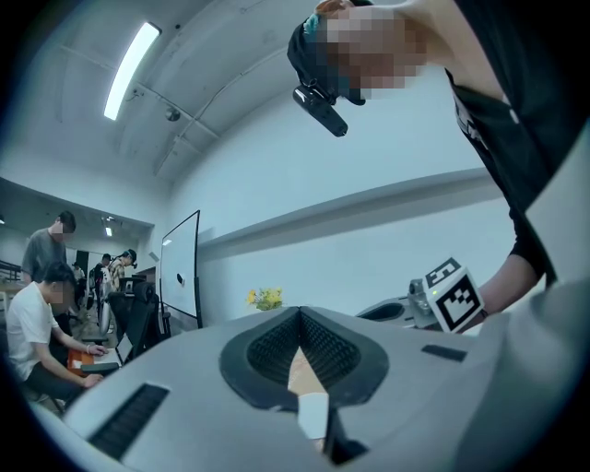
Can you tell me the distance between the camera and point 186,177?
1.919 m

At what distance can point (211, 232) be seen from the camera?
1190mm

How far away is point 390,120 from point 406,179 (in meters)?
0.462

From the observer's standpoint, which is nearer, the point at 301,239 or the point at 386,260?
the point at 386,260

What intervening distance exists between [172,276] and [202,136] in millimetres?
1950

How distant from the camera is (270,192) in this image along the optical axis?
0.929 m

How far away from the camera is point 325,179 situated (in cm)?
75.4

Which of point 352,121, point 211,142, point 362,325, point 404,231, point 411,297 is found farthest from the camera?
point 211,142

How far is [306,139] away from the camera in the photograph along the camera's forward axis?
87.6cm

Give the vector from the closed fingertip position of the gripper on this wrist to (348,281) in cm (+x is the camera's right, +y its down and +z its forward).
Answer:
(29.3, 20.1, 63.2)

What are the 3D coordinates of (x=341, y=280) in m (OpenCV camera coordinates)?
(0.263, 0.254, 0.762)

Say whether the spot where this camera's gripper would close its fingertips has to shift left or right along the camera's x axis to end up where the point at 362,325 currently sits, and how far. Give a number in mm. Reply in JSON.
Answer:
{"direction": "right", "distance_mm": 36}

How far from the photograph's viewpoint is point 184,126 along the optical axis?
1315 mm

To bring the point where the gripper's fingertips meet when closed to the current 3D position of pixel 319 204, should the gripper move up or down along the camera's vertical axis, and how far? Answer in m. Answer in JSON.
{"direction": "up", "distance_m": 0.236}

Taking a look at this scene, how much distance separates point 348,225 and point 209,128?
2199 millimetres

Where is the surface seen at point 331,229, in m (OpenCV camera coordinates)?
(0.218, -0.048, 0.837)

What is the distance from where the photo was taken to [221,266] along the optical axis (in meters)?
1.286

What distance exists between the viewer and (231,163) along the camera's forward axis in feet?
4.113

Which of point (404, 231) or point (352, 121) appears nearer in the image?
point (404, 231)

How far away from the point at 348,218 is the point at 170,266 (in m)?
1.880

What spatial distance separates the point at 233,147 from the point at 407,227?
68.36 inches

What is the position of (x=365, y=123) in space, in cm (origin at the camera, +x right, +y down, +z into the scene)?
(44.9, -73.7, 69.3)

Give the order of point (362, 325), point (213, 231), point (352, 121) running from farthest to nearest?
point (213, 231) → point (352, 121) → point (362, 325)

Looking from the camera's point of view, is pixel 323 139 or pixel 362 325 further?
pixel 323 139

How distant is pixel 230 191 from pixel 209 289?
42.74 inches

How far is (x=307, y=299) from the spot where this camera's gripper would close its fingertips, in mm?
813

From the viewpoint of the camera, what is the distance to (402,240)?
63.7cm
